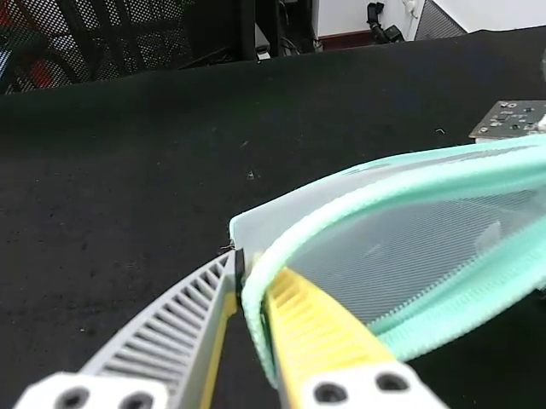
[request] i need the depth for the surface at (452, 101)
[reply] I'd say 39.7 cm.
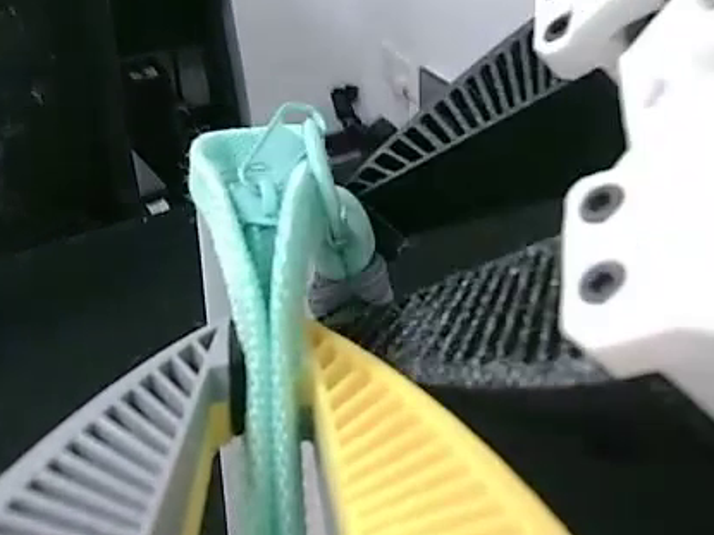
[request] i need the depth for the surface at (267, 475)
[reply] I'd say 11.9 cm.
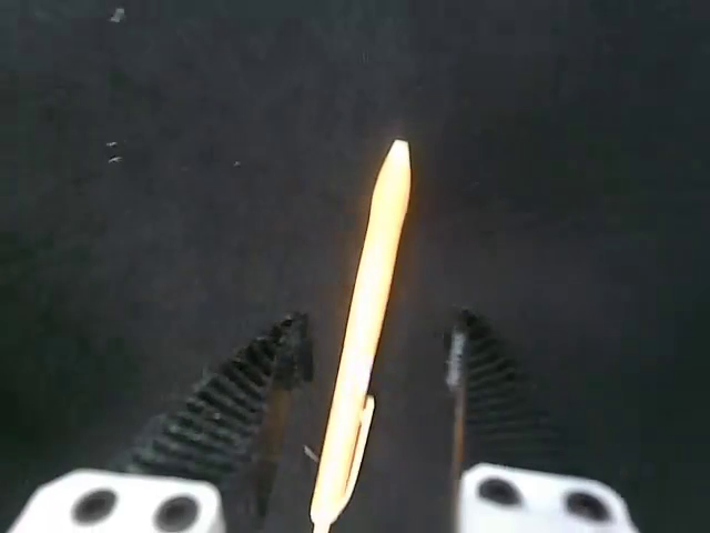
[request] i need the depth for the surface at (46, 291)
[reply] I'd say 17.4 cm.
